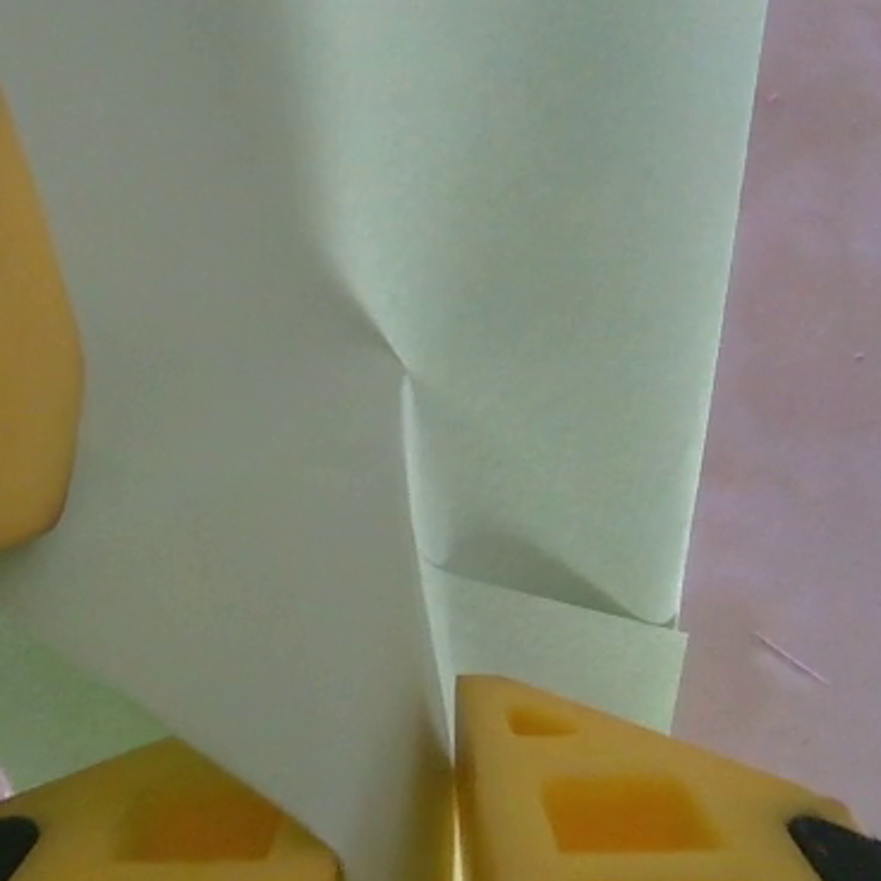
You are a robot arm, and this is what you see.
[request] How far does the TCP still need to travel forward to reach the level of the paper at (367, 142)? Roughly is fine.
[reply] About 2 in.
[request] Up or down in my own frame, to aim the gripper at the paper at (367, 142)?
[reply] Up.
